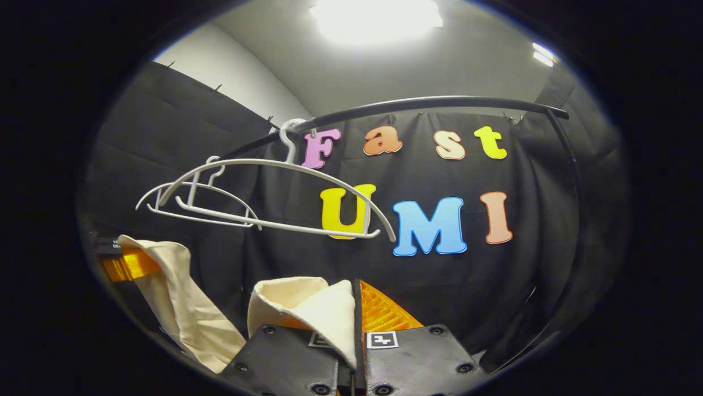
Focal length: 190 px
**Would you say the spot at pixel (394,137) or the spot at pixel (377,88) is farther from the camera?**
spot at pixel (377,88)

**Tell me the distance between the spot at pixel (377,88) and the spot at pixel (370,145). Answer in centimetres. No need to be exact.**
177

**Is the spot at pixel (211,144) less than 34 cm from the camera?**
nope

**Distance of the spot at pixel (394,137) relative to the spot at pixel (271,192), in centimetres? No need to be exact.**
82

**Tell me the distance from the viewpoint to the spot at pixel (361,135). Answer in centimetres. No need to be exact.**
106

**What's the depth of the spot at pixel (210,134) in this frame, in centimetres? No need to be exact.**
81

